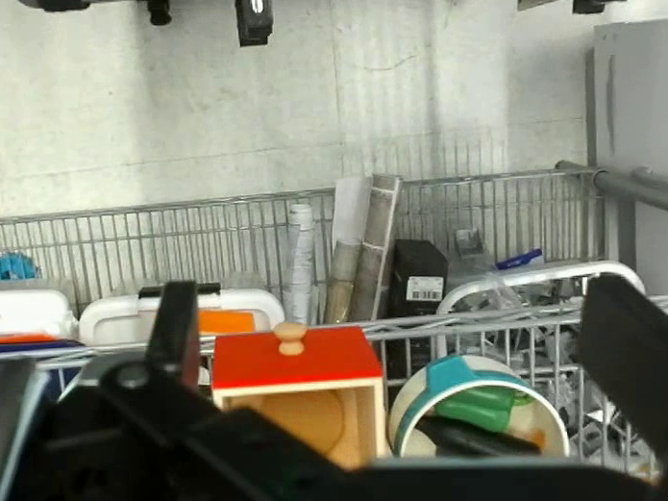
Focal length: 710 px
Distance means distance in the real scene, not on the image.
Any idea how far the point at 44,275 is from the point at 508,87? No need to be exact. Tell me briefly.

Just about 0.87m.

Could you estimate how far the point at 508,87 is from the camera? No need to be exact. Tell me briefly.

1.24m or so.

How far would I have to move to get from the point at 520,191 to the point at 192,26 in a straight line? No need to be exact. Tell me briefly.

Approximately 0.61m.

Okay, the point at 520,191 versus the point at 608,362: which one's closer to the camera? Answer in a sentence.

The nearer one is the point at 608,362.

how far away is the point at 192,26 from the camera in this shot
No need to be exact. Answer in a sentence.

The point at 192,26 sits about 1.15m away.

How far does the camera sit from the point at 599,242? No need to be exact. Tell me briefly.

Around 1.22m.

